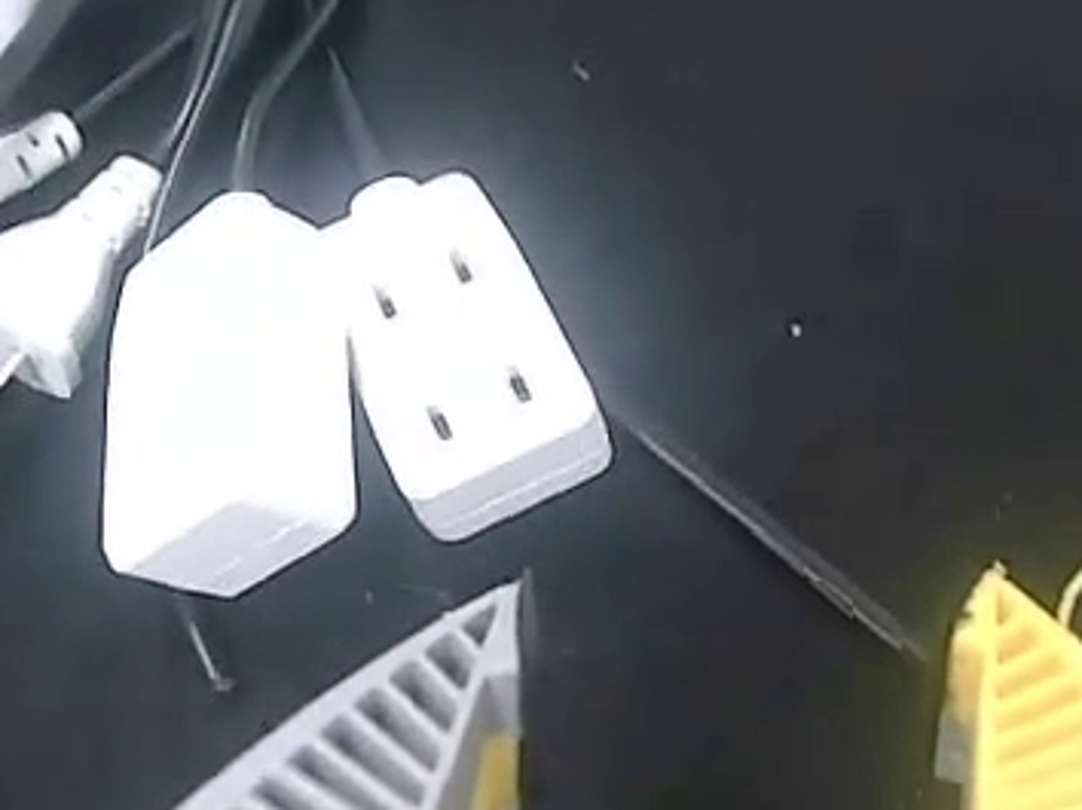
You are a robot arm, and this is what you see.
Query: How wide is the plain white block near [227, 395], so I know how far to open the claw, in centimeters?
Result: 3.3 cm or so.
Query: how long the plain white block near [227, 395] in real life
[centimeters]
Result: Approximately 6.0 cm.
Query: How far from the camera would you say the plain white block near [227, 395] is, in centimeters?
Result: Depth: 18.5 cm.
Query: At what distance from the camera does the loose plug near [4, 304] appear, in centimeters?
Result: I'd estimate 19.9 cm.
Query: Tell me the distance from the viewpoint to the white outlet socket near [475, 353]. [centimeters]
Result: 19.7 cm.
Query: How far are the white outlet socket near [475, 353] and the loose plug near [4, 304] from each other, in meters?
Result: They're about 0.067 m apart.
